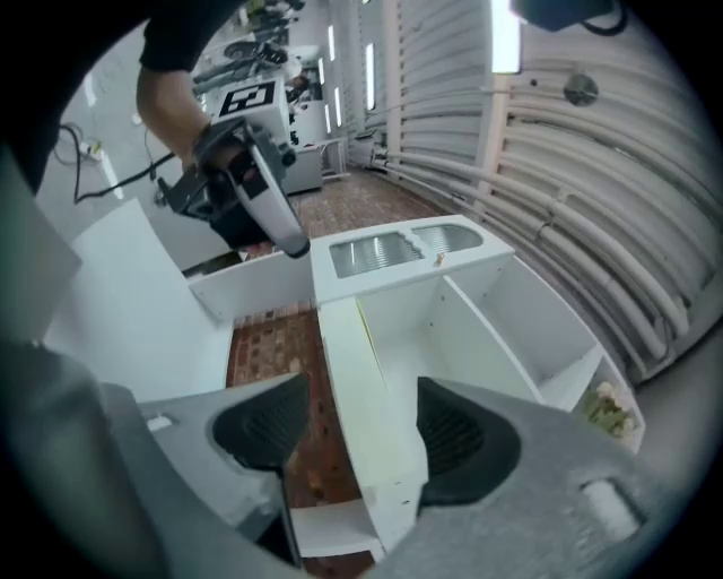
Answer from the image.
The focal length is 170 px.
Query: I'd like to know the distance between the surface at (362, 236) and the surface at (454, 207). [millimetres] Use a full sentence.
Result: Going straight from the surface at (362, 236) to the surface at (454, 207) covers 1418mm.
Query: Under 3000mm from the camera, the surface at (438, 166)? (yes/no)
Result: Yes
Query: Of the two, the surface at (362, 236) and the surface at (454, 207), which one is farther back? Use a full sentence.
Result: Seen from the camera, of the surface at (362, 236) and the surface at (454, 207) the further one is the surface at (454, 207).
Query: How long would a straight line from the surface at (347, 253) to the surface at (502, 219) be, in millimetres? Use a full sentence.
Result: Measured point to point, the surface at (347, 253) and the surface at (502, 219) are 1282mm apart.
Query: From the camera, how far is the surface at (498, 223), in millimetres? Use a full sentence.
Result: In camera coordinates, the surface at (498, 223) has a depth of 1046mm.
Query: closer one? the surface at (310, 270) / the surface at (347, 253)
Use a full sentence.
Result: Measured from the camera, the closer of the surface at (310, 270) and the surface at (347, 253) is the surface at (347, 253).
Query: i need the depth for the surface at (502, 219)
[millimetres] Use a full sentence.
Result: The camera sees the surface at (502, 219) at a depth of 1031mm.
